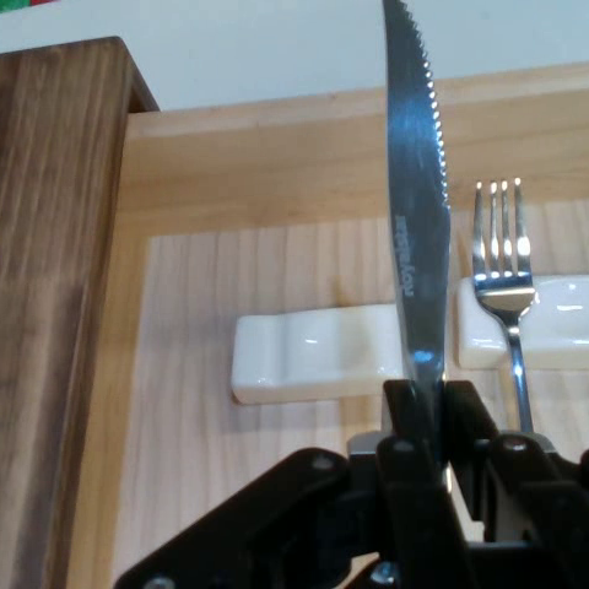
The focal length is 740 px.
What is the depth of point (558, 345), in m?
0.345
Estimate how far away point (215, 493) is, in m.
0.364
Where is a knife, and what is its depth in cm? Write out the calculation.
Location: (415, 146)
Edges: (391, 231), (449, 228)
Apparent size = √((449 - 391)² + (231 - 228)²) = 58 px
Actual size ≈ 1.3 cm
Distance = focal length × actual size / apparent size = 740 × 1.3 / 58 = 16.6 cm
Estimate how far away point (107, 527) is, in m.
0.366
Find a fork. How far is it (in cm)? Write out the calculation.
Location: (502, 282)
Edges: (493, 181), (514, 384)
Apparent size = √((514 - 493)² + (384 - 181)²) = 204 px
Actual size ≈ 10.1 cm
Distance = focal length × actual size / apparent size = 740 × 10.1 / 204 = 36.6 cm
